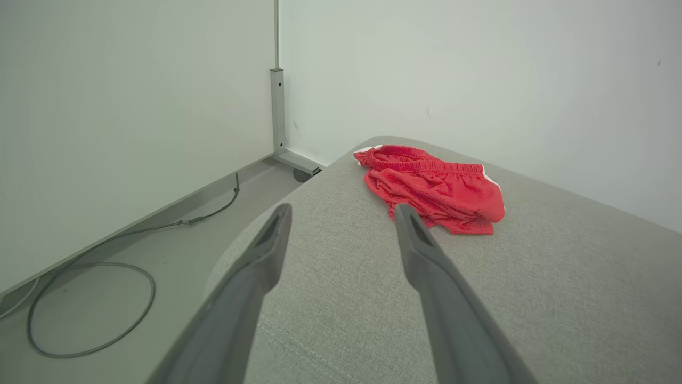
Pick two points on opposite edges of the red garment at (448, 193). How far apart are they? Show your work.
Real span ≈ 18.1 cm
Opposite edges: (365, 174), (504, 207)
Span in pixels = √((504 - 365)² + (207 - 174)²) = 143 px
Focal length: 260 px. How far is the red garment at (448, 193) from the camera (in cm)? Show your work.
Distance from the camera = focal length × real span / span in pixels = 260 × 18.1 / 143 = 32.9 cm
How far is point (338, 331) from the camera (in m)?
0.235
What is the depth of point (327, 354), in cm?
22.5
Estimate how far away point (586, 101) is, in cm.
50.2
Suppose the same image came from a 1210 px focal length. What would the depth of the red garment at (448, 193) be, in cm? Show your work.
Distance from the camera = focal length × real span / span in pixels = 1210 × 18.1 / 143 = 153.2 cm
